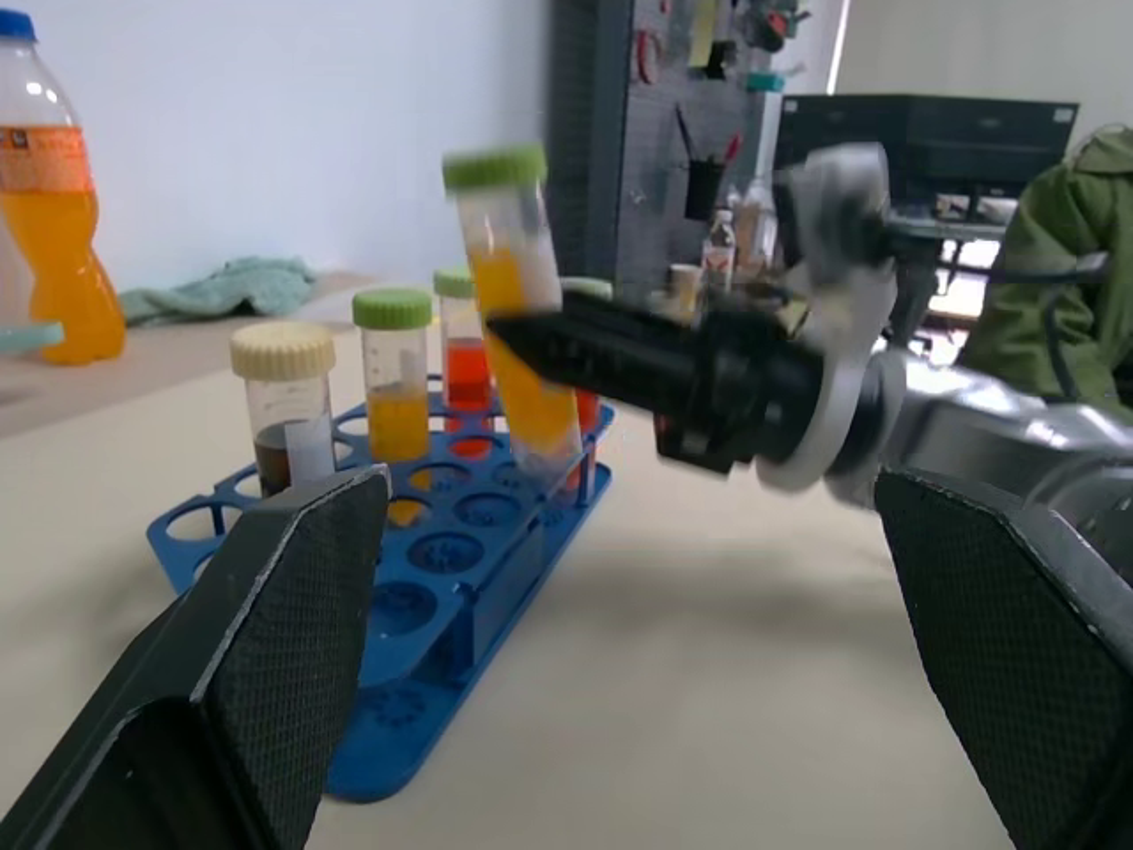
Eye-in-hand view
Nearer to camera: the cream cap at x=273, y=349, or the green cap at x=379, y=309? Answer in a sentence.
Of the cream cap at x=273, y=349 and the green cap at x=379, y=309, the camera is closer to the cream cap.
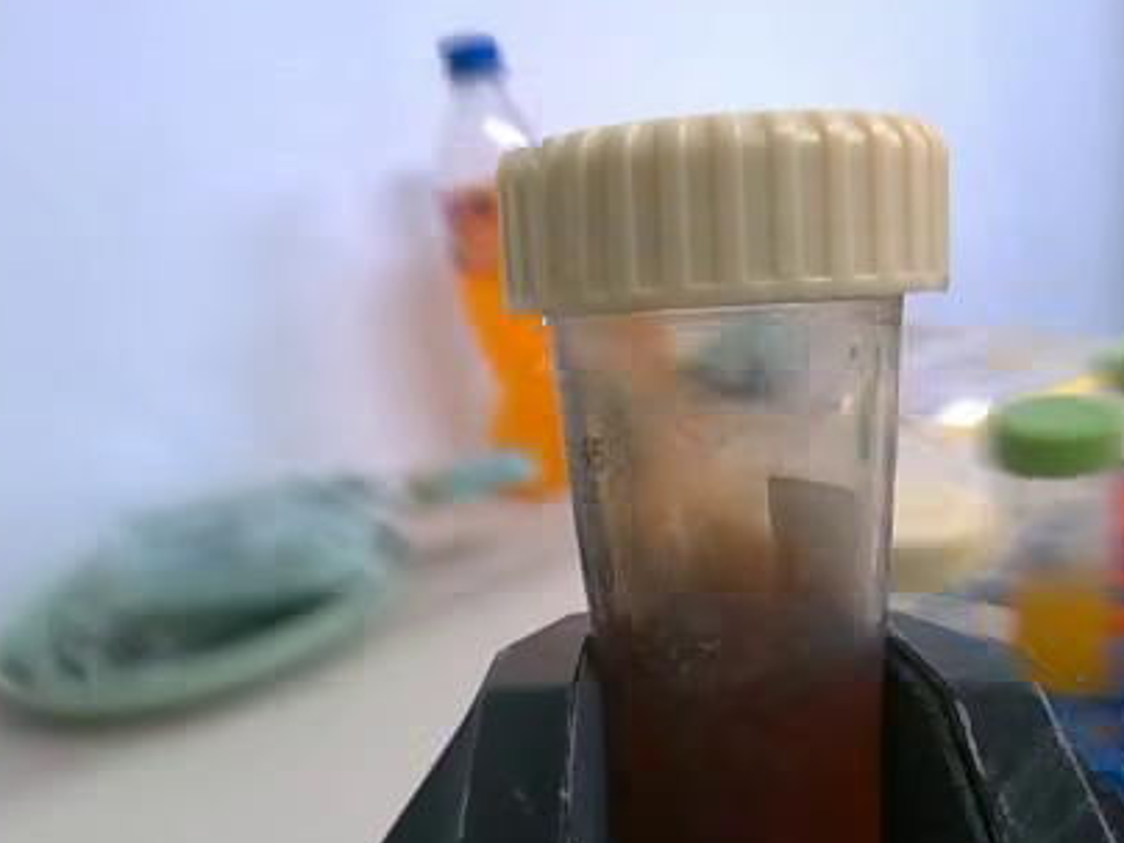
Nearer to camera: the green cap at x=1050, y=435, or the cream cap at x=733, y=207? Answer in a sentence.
Of the green cap at x=1050, y=435 and the cream cap at x=733, y=207, the camera is closer to the cream cap.
